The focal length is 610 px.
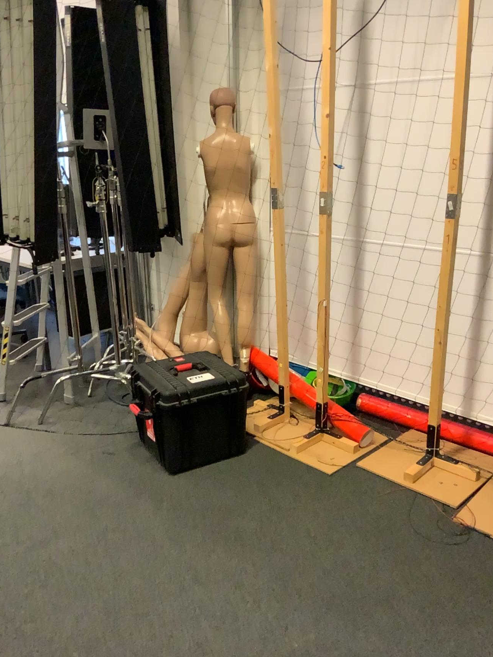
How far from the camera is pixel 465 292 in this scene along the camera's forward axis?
9.38 ft

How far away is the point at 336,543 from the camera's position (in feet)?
7.67

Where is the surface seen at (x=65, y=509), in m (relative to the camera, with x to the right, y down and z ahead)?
(-0.77, 0.77, 2.57)

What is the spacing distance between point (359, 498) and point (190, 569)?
0.82 m

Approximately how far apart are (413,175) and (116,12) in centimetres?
167

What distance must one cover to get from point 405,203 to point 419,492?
1.36m

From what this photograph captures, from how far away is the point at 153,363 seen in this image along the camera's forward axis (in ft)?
10.1

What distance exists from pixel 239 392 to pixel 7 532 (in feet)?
3.83

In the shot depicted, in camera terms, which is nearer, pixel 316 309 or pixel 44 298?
pixel 316 309

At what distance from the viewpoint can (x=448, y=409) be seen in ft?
9.98

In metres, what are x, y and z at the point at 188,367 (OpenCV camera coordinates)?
(-0.28, 0.19, 2.95)

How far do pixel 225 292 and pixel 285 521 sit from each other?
4.91ft

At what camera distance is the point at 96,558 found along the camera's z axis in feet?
7.45

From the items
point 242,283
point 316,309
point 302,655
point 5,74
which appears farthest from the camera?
point 242,283

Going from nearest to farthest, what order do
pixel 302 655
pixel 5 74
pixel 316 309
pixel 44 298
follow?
pixel 302 655 < pixel 316 309 < pixel 5 74 < pixel 44 298

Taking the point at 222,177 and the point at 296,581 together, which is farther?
the point at 222,177

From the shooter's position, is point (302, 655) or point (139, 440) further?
point (139, 440)

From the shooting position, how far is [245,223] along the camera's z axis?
3398 mm

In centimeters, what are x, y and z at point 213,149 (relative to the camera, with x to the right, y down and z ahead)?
(-18, -97, 331)

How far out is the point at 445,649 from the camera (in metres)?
1.85

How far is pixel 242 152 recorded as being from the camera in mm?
3278

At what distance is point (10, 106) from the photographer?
10.0 ft

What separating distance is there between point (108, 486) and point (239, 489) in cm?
60
